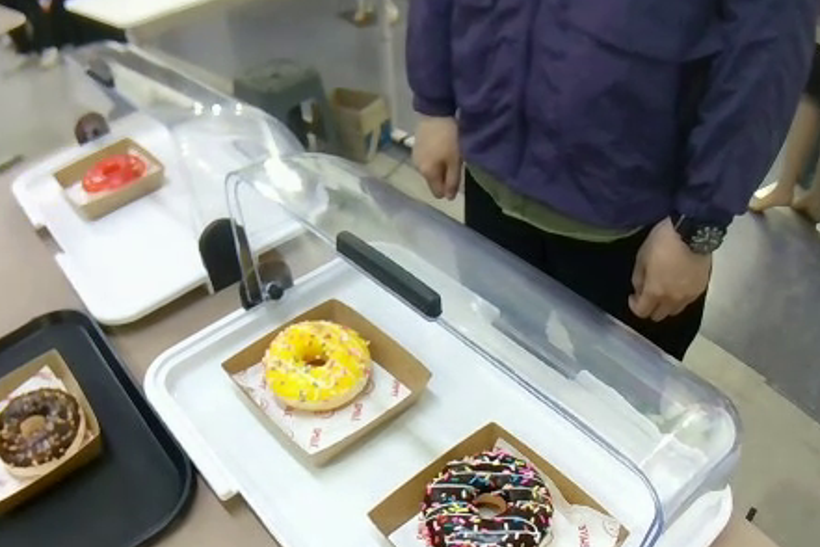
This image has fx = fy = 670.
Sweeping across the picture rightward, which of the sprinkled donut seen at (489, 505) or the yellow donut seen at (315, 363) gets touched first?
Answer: The yellow donut.
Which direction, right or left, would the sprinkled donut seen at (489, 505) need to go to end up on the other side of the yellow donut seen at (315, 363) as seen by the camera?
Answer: Left.
